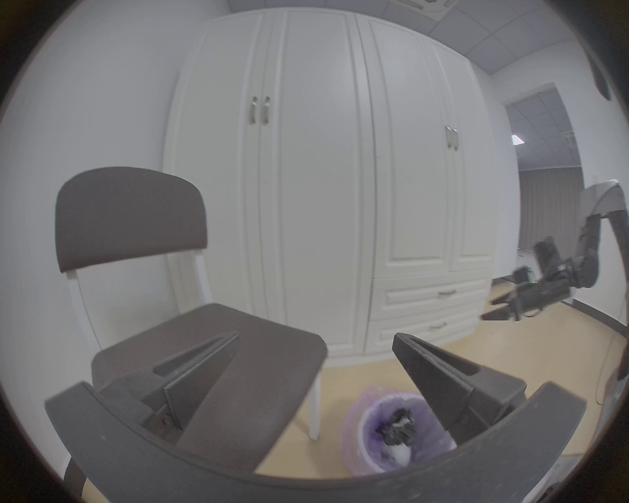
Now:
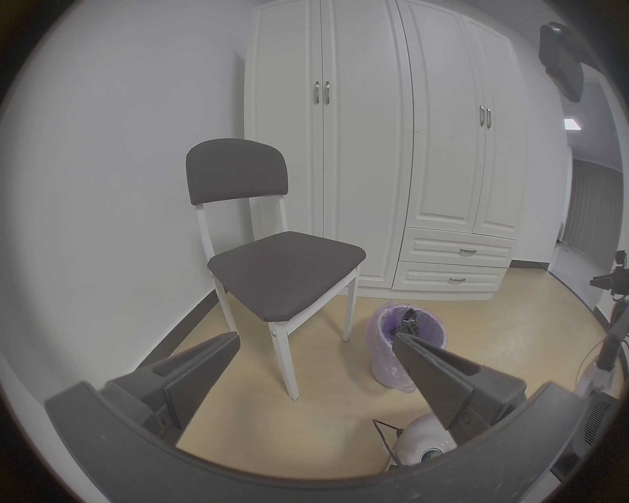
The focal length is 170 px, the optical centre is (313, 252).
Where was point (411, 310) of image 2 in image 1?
[402, 407]
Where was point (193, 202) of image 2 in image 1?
[61, 268]
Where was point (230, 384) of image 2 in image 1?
out of view
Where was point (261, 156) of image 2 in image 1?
[165, 193]
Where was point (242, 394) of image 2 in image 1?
out of view
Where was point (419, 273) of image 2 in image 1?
[395, 329]
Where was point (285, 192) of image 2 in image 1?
[204, 244]
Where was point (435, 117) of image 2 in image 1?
[400, 141]
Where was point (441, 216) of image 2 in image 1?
[414, 259]
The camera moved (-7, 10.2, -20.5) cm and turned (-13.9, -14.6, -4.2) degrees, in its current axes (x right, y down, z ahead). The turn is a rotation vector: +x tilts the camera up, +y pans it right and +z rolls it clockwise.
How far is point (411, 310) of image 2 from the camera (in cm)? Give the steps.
Same point in image 1: (402, 407)
Lens distortion: too large to triangulate
Depth by eye ≈ 49.0 cm
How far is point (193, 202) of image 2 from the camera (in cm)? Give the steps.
Same point in image 1: (61, 268)
Lens distortion: too large to triangulate
Depth by eye ≈ 42.5 cm
